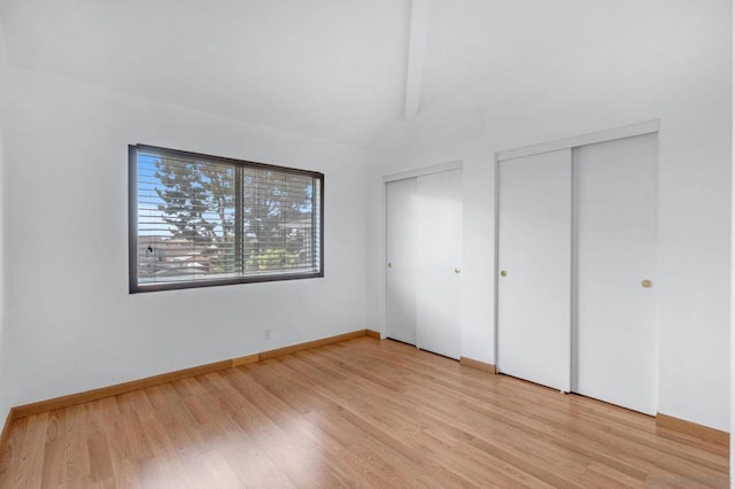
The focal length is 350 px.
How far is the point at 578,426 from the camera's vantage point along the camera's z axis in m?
2.35

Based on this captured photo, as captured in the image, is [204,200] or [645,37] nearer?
[645,37]

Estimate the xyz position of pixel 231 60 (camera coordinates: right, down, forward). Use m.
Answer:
(-1.08, -1.47, 2.79)

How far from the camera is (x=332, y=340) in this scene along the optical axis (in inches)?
167

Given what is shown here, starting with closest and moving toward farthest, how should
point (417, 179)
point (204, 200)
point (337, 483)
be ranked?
point (337, 483) → point (204, 200) → point (417, 179)

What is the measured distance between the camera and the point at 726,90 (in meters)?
2.11

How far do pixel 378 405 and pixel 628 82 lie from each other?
296 centimetres

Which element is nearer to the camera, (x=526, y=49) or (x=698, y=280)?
(x=698, y=280)

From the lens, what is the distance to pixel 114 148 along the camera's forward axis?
9.18 ft

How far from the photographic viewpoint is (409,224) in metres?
4.18

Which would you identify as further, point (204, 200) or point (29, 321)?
point (204, 200)

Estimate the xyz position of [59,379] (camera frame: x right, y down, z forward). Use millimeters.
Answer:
(-2264, 991, 2580)

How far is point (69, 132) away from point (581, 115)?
390cm

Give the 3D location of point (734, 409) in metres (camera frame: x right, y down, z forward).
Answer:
(1.27, 0.57, 1.21)

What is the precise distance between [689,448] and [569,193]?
1.82 metres

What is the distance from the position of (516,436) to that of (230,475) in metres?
1.70

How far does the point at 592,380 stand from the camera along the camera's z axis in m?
2.79

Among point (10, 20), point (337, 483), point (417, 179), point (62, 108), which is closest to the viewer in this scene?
point (337, 483)

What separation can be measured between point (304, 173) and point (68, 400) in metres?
2.85

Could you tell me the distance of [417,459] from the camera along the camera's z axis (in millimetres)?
1989

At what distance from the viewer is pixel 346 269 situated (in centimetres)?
441

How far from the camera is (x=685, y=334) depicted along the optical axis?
2.27 metres

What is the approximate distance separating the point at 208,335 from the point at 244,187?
4.84 ft
